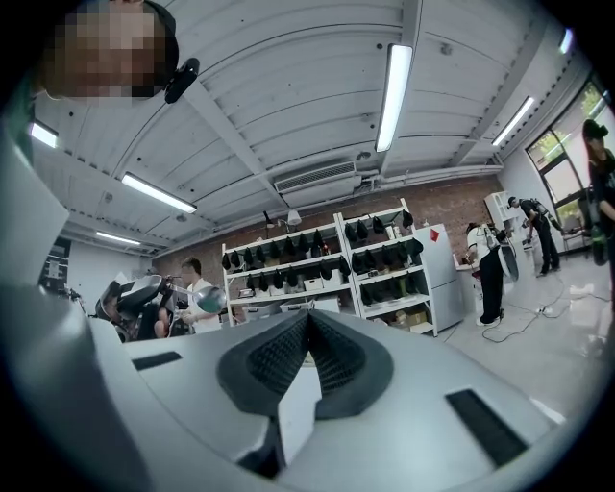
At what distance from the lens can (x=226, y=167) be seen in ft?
6.67

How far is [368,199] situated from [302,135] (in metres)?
1.84

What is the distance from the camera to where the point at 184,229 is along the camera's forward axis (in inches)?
133.34

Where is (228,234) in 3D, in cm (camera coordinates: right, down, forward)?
(-204.6, -18.2, 351.8)

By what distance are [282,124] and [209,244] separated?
11.638 feet

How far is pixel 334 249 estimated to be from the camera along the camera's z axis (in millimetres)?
2667

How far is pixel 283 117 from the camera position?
1452 millimetres

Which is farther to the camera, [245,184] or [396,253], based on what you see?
[245,184]

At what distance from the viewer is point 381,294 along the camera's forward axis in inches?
68.85

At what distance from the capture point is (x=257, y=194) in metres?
2.89

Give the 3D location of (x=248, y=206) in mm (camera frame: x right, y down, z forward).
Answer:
(-1368, -839, 3220)

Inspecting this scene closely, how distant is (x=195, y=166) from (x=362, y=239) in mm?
2820

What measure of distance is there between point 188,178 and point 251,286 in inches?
84.66

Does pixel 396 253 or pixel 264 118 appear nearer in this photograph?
pixel 264 118

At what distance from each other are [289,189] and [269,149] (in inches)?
29.41

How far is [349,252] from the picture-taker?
200.4 cm

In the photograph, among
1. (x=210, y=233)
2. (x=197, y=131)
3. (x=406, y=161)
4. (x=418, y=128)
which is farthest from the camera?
(x=210, y=233)

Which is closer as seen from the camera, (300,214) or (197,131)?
(197,131)

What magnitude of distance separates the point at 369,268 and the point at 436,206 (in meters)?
2.33

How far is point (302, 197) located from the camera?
272.0cm

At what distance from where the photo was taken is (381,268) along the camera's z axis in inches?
79.96

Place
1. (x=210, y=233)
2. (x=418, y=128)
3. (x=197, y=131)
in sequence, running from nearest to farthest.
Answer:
(x=197, y=131) → (x=418, y=128) → (x=210, y=233)

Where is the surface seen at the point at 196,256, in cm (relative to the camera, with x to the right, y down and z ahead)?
(-321.3, 41.2, 364.0)
